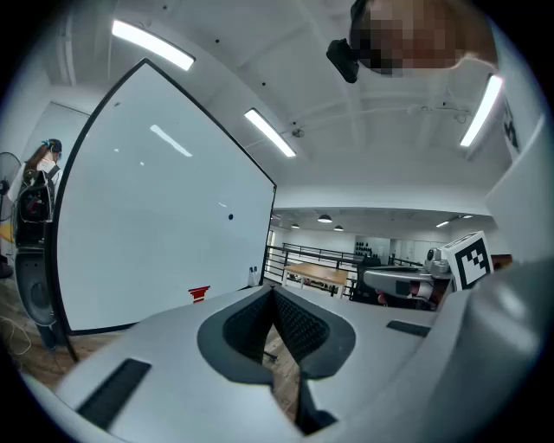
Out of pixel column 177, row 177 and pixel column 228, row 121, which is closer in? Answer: pixel column 177, row 177
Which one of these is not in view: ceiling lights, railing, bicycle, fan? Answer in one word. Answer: Bicycle
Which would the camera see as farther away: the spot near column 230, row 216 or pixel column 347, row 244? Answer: pixel column 347, row 244
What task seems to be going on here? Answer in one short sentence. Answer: An empty gripper is being held near a whiteboard, but the exact task isn't clear.
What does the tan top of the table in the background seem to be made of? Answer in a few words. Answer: Wood or a wood-look board
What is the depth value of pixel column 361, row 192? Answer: approx. 2.84m
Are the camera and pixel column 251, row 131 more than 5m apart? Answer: no
